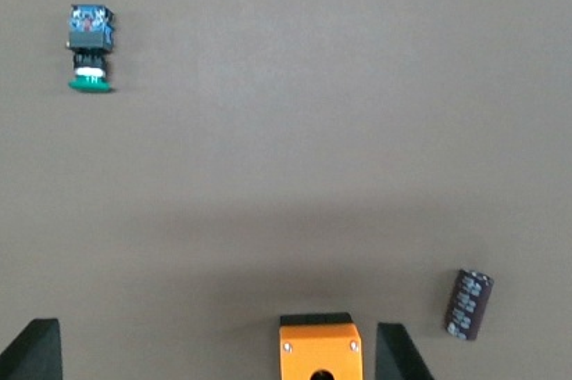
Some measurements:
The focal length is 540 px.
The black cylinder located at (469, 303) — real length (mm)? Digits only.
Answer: 65
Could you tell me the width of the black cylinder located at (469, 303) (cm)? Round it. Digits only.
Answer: 3
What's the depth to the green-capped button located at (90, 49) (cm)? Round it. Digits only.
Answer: 50
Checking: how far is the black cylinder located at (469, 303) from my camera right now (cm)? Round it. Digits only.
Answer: 51
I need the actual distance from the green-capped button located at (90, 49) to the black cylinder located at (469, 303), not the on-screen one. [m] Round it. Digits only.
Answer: 0.43
